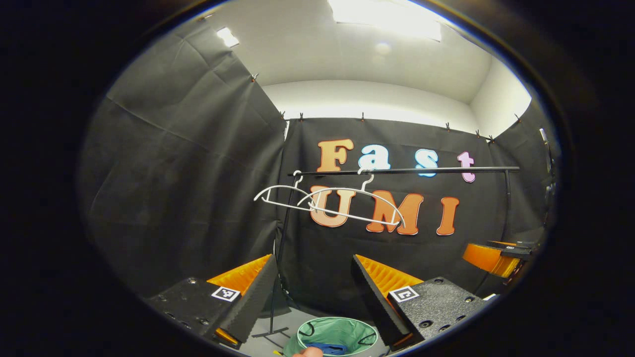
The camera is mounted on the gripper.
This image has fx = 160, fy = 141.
closer one? the black rail at [407, 170] / pixel [415, 179]
the black rail at [407, 170]
camera to pixel [427, 200] distance pls
Give it in centimeters.
about 86.5 centimetres
What's the spatial distance between pixel [225, 193] and the black rail at [407, 170], in centimeters?
about 82.2 centimetres
